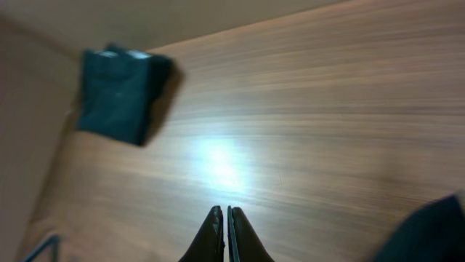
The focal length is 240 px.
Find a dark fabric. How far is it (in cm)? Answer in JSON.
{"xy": [125, 76], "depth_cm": 61.4}
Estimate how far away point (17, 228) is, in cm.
75.9
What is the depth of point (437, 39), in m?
0.350
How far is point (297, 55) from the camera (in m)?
0.463
